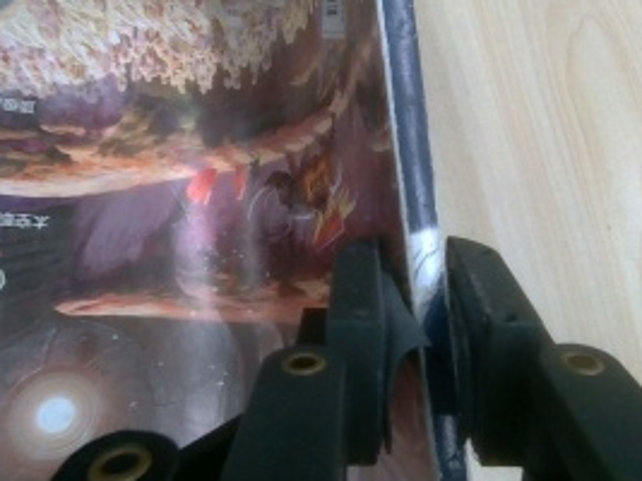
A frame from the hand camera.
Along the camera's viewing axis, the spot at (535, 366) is 6.7 cm out.
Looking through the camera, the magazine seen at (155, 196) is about 14.7 cm away.
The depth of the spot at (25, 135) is 14.7 cm.
